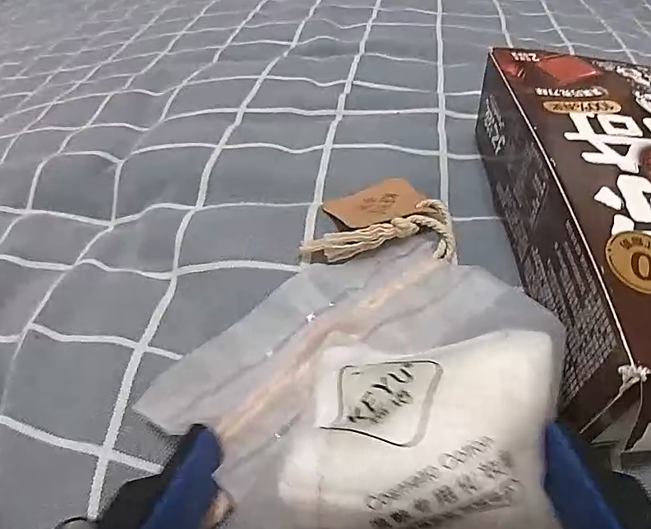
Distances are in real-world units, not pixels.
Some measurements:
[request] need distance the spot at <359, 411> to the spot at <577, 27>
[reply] The distance is about 38.9 cm.
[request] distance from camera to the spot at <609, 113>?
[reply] Estimated at 15.0 cm.
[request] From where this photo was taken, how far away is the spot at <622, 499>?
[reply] Maybe 7.2 cm.
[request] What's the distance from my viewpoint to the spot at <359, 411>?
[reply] Roughly 10.6 cm from the viewpoint.
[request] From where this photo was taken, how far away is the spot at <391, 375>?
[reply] About 11.2 cm.
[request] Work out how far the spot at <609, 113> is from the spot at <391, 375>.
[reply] 12.0 cm
